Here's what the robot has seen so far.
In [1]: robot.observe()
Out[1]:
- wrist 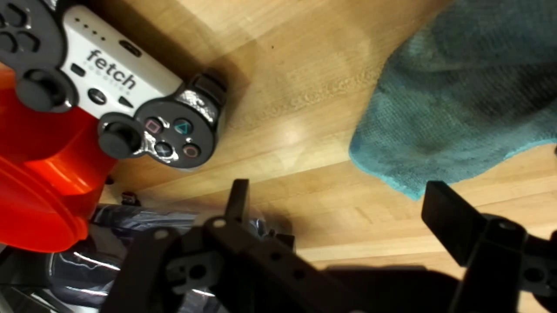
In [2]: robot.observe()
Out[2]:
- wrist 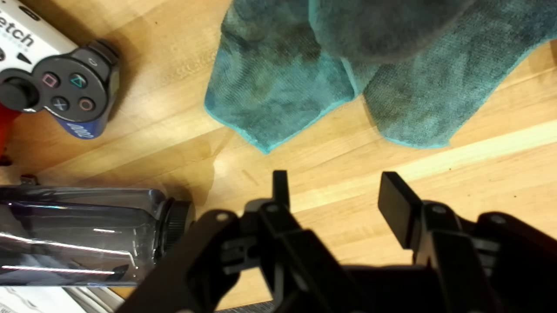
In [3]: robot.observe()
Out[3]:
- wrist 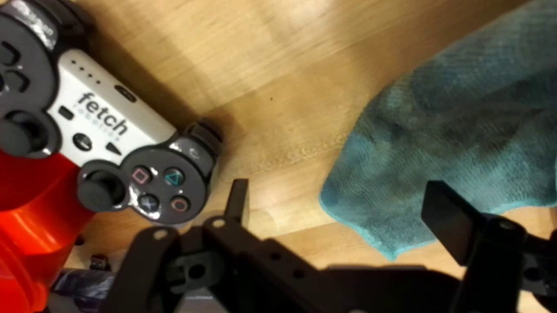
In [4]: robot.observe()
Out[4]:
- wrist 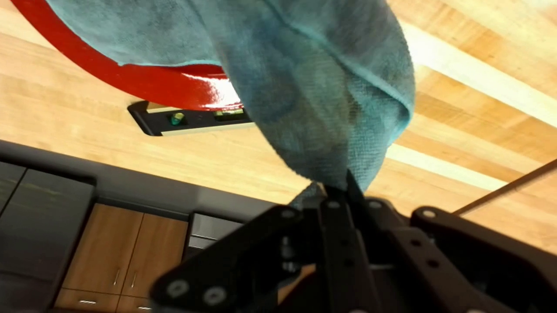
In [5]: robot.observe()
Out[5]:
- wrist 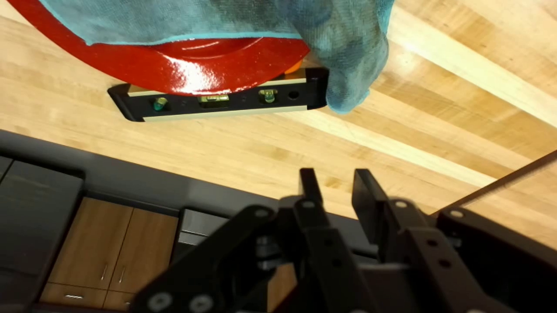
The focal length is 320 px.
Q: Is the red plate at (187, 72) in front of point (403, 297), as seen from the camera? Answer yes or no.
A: No
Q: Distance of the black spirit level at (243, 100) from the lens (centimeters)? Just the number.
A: 32.7
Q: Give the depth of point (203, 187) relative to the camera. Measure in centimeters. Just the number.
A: 235.0
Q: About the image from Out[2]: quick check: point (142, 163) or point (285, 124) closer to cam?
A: point (285, 124)
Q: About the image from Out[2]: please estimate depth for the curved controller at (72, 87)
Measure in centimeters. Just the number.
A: 21.3
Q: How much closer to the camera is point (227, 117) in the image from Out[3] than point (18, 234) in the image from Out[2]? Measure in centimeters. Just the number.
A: 9.6
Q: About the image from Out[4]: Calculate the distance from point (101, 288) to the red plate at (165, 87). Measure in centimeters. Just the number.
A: 228.1
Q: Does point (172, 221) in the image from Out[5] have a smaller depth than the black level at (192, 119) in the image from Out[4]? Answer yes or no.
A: No
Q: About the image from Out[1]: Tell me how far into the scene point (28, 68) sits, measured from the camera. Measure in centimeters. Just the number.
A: 16.2
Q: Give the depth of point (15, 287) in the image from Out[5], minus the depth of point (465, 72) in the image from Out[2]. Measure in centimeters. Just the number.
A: 155.6
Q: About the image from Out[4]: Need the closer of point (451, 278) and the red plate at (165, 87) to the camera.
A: point (451, 278)
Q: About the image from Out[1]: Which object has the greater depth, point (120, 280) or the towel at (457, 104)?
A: towel at (457, 104)
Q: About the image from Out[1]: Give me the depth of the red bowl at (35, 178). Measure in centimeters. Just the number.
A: 17.8
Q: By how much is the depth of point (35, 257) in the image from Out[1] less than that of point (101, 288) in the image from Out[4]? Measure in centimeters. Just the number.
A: 181.1
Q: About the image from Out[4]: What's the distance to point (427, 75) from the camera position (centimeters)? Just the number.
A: 32.0
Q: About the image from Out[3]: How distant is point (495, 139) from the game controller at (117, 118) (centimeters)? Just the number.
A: 18.0
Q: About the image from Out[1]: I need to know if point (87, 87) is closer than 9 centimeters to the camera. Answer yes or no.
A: No
